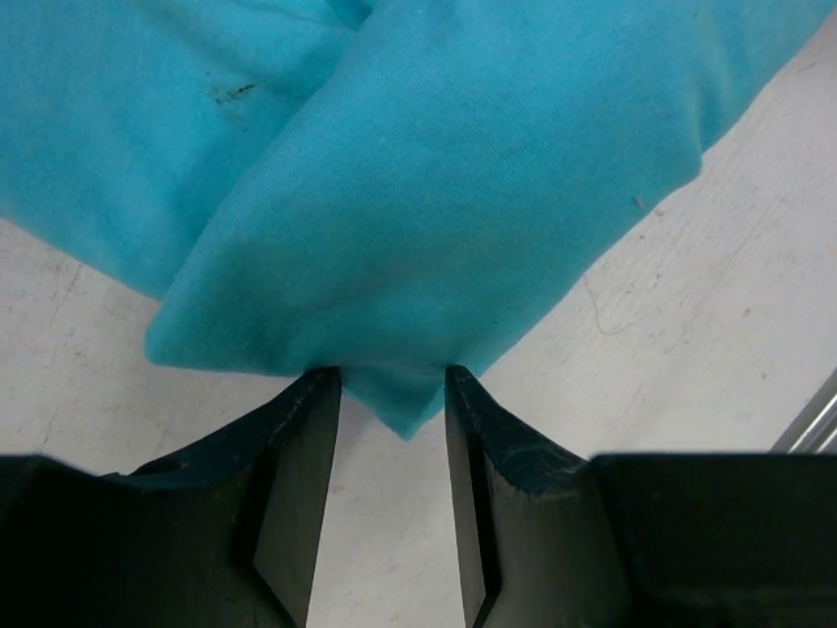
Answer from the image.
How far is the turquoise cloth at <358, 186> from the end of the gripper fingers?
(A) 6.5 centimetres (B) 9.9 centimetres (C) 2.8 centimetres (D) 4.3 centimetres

A

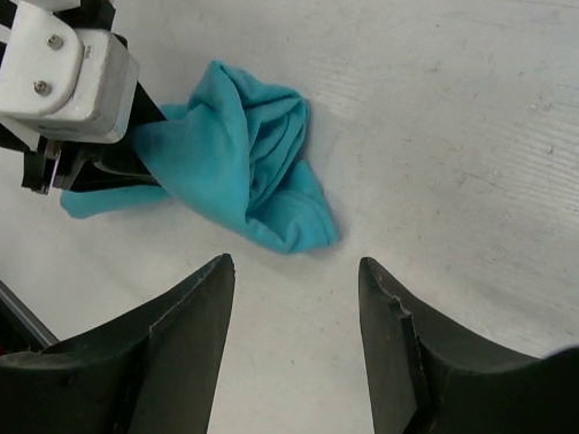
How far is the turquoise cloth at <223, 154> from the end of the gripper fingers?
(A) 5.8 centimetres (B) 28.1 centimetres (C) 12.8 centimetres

C

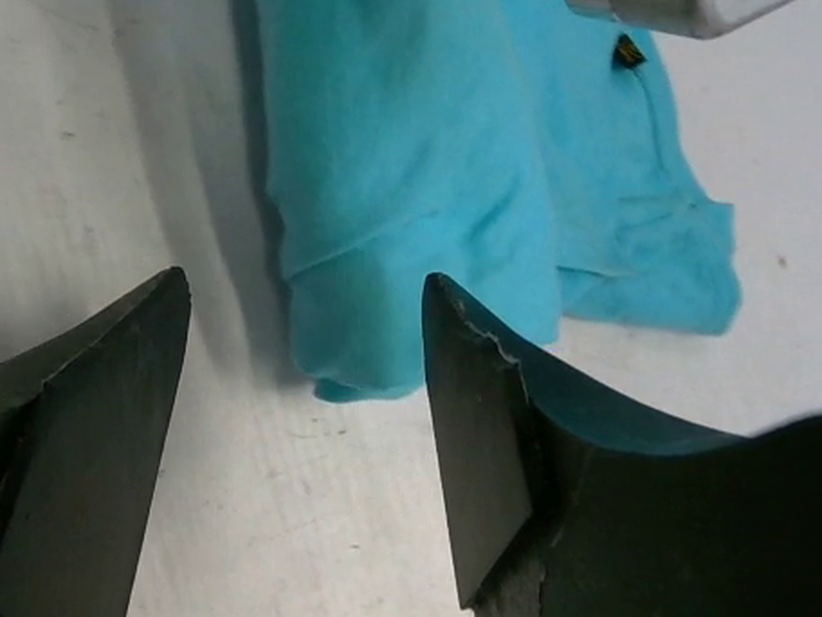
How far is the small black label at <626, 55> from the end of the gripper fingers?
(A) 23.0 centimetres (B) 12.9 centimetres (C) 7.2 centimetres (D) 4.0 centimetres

A

